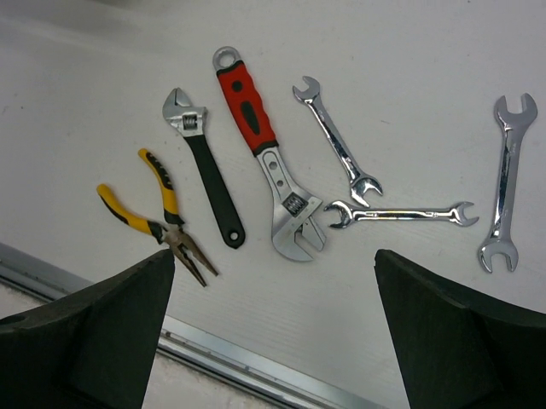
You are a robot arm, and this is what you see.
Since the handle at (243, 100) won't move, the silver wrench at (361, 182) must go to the left in the image to meet it.
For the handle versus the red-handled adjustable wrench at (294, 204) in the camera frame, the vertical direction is up.
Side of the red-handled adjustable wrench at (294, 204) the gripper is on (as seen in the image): left
